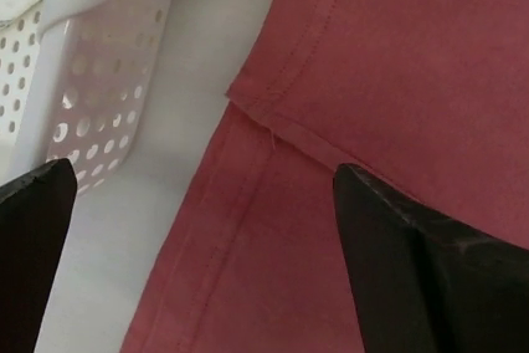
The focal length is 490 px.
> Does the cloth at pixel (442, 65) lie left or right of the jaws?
From what I can see, right.
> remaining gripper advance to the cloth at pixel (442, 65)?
Around 4.3 cm forward.
